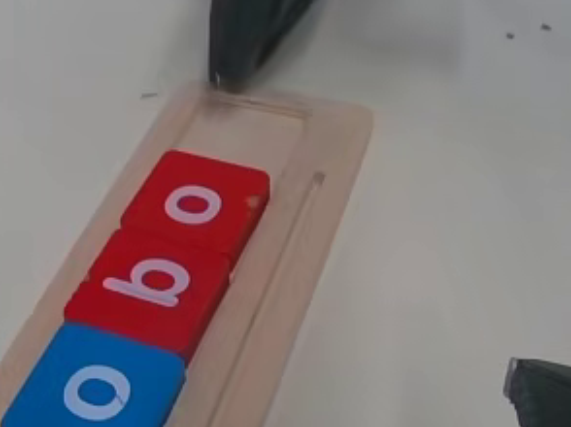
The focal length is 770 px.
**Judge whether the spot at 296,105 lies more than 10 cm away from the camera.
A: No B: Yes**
B: Yes

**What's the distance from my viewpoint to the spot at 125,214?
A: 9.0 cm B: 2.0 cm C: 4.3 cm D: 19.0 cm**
D: 19.0 cm

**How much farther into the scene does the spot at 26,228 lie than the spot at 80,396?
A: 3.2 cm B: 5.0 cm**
B: 5.0 cm

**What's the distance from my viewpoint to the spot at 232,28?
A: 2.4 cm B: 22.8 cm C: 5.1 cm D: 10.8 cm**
B: 22.8 cm

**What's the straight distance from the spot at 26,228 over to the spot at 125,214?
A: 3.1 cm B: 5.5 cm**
A: 3.1 cm

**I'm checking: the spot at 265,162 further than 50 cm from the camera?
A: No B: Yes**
A: No

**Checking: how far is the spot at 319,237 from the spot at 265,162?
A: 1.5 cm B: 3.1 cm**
B: 3.1 cm

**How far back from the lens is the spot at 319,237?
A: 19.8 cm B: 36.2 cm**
A: 19.8 cm

